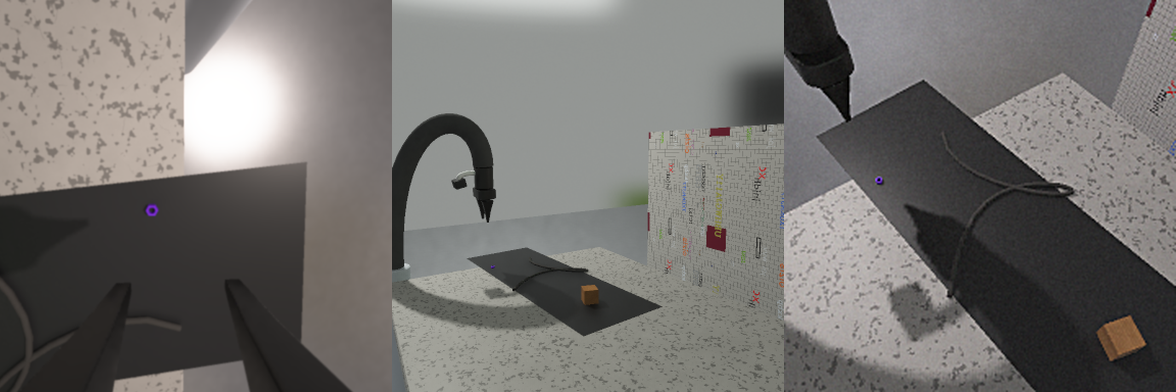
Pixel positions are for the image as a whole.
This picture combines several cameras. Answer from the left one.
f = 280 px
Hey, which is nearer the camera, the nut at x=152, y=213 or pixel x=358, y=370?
the nut at x=152, y=213

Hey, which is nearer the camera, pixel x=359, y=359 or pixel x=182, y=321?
pixel x=182, y=321

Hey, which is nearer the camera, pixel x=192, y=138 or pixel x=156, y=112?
pixel x=156, y=112

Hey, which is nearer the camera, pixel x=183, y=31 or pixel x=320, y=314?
pixel x=183, y=31

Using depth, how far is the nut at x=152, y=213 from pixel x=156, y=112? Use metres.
0.091 m

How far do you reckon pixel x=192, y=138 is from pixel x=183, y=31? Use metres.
0.729 m

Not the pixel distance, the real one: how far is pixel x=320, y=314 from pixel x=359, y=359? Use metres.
0.346 m

